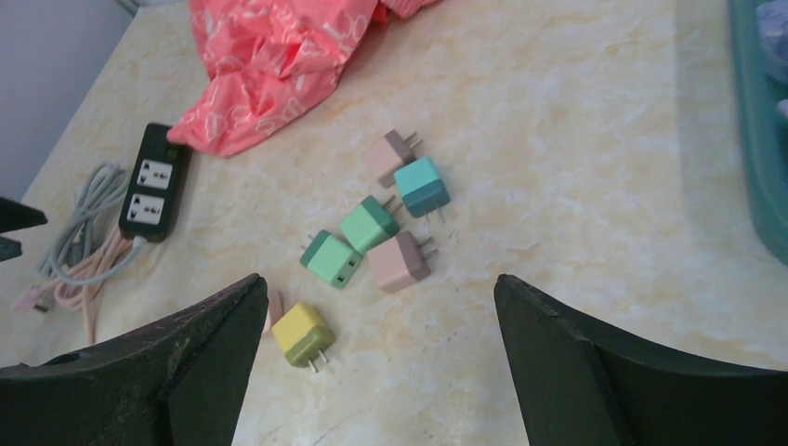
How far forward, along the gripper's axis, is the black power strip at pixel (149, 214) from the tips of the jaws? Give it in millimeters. 244
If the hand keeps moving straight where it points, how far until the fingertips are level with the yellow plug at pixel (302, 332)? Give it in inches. 3.1
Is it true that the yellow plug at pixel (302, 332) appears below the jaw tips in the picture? yes
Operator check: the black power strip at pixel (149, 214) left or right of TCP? left
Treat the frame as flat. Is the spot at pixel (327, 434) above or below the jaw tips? below
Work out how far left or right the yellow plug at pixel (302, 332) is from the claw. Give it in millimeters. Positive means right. -78
